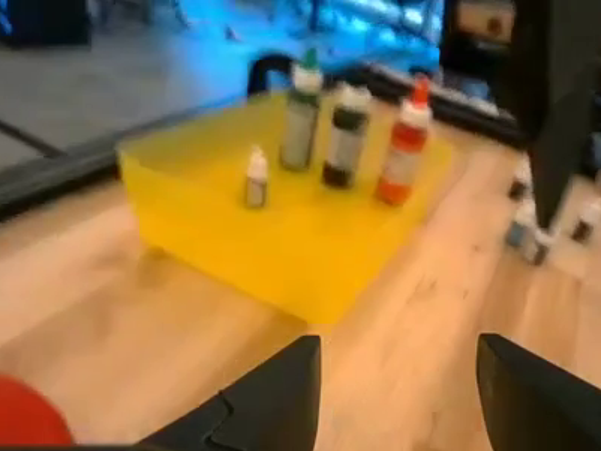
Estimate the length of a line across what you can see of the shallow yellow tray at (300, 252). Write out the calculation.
Actual span ≈ 20.6 cm
Edge pixels: (175, 129), (402, 242)
Span in pixels = √((402 − 175)² + (242 − 129)²) = 254 px
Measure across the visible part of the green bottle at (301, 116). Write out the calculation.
Actual span ≈ 11.7 cm
Edge pixels: (294, 170), (311, 48)
Span in pixels = √((311 − 294)² + (170 − 48)²) = 123 px
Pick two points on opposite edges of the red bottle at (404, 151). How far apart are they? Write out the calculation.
Actual span ≈ 12.0 cm
Edge pixels: (388, 203), (427, 80)
Span in pixels = √((427 − 388)² + (203 − 80)²) = 129 px
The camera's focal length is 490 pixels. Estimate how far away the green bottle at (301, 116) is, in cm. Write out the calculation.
Distance = focal length × actual span / span in pixels = 490 × 11.7 / 123 = 46.6 cm
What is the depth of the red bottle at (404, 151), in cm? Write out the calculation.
Distance = focal length × actual span / span in pixels = 490 × 12.0 / 129 = 45.6 cm
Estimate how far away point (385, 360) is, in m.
0.319
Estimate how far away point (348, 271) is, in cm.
31.7
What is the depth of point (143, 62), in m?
3.156
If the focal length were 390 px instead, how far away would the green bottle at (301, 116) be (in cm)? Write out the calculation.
Distance = focal length × actual span / span in pixels = 390 × 11.7 / 123 = 37.1 cm
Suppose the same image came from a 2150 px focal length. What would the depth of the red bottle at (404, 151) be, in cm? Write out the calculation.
Distance = focal length × actual span / span in pixels = 2150 × 12.0 / 129 = 200.0 cm
